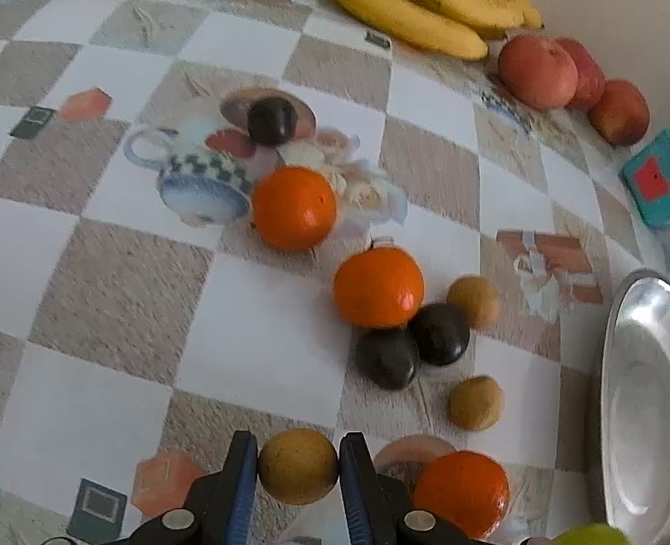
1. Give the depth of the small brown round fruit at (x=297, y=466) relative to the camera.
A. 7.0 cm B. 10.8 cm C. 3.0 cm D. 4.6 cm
B
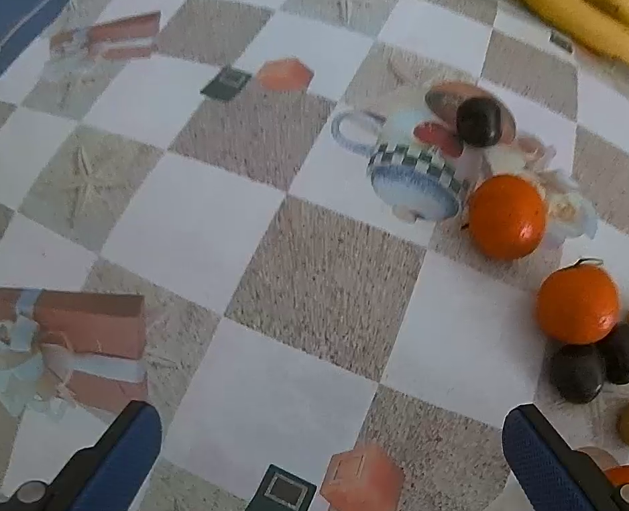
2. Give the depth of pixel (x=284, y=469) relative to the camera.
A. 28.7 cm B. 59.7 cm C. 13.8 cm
C
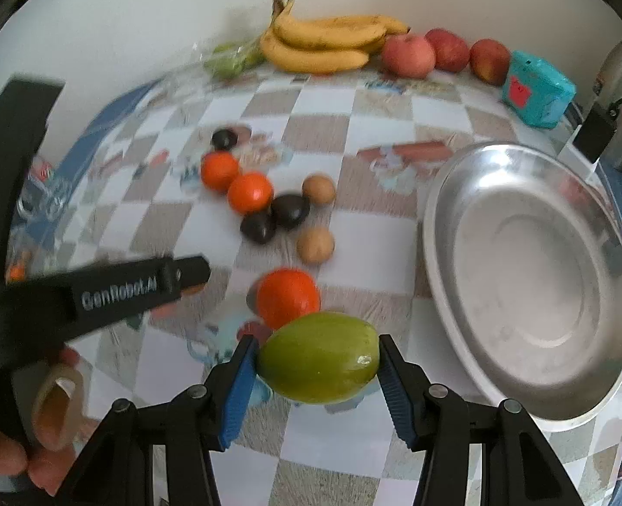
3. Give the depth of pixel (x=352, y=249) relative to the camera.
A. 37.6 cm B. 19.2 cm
B
